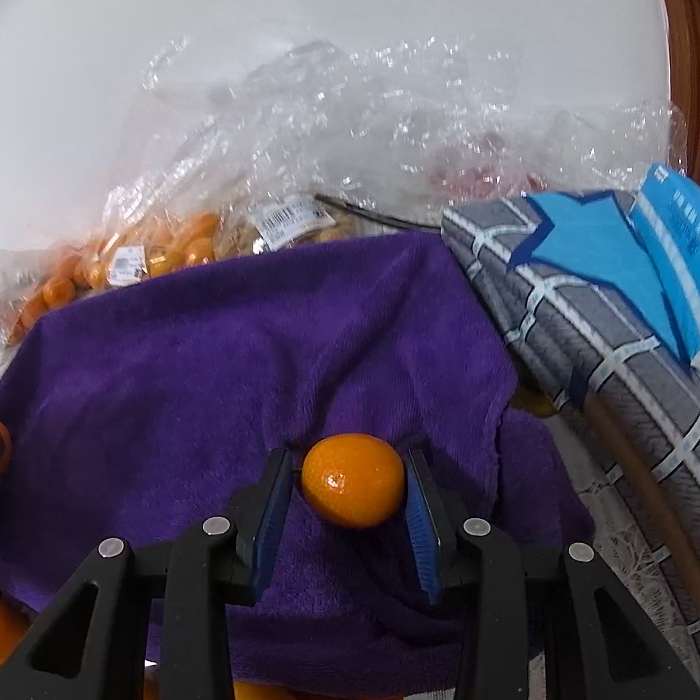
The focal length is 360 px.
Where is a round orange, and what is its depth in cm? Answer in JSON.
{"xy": [350, 475], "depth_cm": 10.5}
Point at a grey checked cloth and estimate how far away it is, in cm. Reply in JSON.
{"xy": [556, 328], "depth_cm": 12.6}
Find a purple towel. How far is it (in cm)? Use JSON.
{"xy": [142, 402], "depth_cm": 18.4}
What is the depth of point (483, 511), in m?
0.105
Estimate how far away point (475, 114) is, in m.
0.238
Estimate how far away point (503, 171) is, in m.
0.237
